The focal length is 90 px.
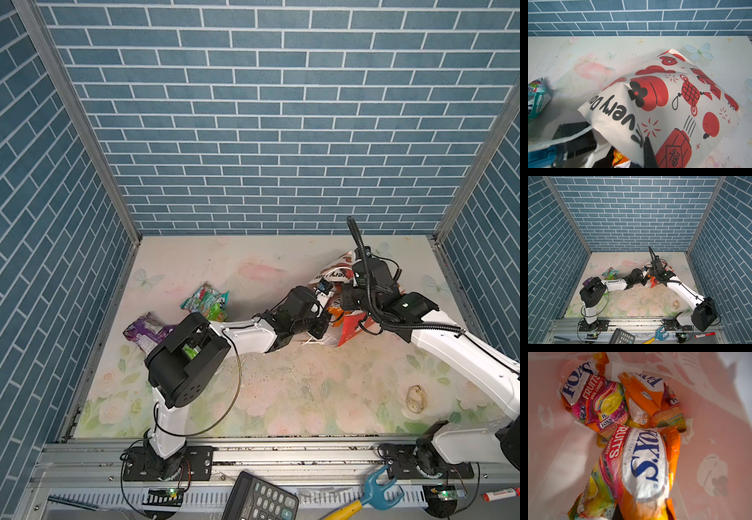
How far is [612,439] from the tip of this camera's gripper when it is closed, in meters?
0.06

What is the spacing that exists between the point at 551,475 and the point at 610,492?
0.14 meters

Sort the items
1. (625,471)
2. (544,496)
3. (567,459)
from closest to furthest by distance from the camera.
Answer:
1. (625,471)
2. (544,496)
3. (567,459)

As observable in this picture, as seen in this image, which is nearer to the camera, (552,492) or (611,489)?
(611,489)

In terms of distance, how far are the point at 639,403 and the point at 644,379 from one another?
3.6cm

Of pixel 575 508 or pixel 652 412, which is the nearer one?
pixel 575 508

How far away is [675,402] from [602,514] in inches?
6.66

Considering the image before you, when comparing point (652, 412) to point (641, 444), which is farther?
point (652, 412)

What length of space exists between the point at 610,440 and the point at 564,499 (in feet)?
0.44

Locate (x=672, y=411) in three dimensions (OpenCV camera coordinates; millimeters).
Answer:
(50, -34, 158)

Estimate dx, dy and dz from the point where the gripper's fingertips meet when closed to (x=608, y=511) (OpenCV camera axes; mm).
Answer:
(-14, 5, -13)

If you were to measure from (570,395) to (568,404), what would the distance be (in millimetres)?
14

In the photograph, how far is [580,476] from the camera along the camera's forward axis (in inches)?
6.05

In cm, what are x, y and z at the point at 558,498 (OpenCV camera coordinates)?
(-13.0, 9.4, 12.8)

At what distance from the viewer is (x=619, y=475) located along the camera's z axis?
2.69 inches

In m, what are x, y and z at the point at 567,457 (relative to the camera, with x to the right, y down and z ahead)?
(-0.142, 0.039, 0.163)

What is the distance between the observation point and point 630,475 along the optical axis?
65mm

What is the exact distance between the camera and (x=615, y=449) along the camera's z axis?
81 mm

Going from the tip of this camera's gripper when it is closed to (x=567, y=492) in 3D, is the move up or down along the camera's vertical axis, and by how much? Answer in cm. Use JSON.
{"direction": "down", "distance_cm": 2.9}

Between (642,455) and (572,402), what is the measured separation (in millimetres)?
153

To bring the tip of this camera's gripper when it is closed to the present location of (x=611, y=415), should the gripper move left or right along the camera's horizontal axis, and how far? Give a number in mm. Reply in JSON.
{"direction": "left", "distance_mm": 38}

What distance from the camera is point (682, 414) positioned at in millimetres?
160

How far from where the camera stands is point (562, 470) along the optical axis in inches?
5.89

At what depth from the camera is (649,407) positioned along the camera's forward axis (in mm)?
141

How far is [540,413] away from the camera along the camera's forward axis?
117 mm

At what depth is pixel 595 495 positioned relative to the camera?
0.08 m

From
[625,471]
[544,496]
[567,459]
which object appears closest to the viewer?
[625,471]
